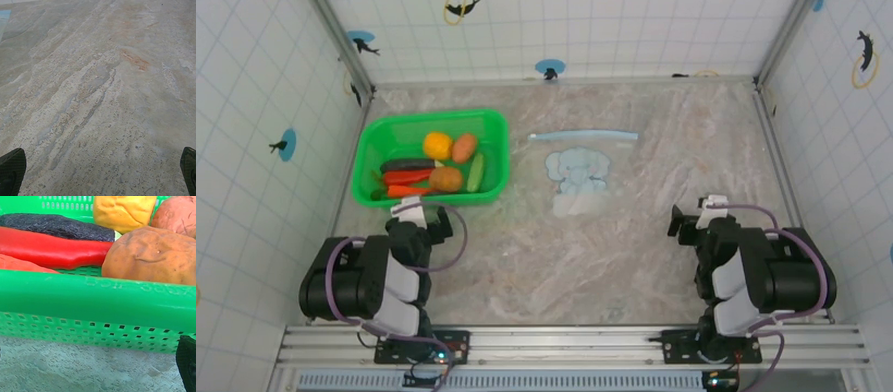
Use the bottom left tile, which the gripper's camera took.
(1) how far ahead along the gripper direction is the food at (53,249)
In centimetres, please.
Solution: Approximately 10.5 centimetres.
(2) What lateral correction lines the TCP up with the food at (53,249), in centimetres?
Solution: Left: 3.3 centimetres.
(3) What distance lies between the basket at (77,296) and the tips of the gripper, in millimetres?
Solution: Approximately 31 millimetres.
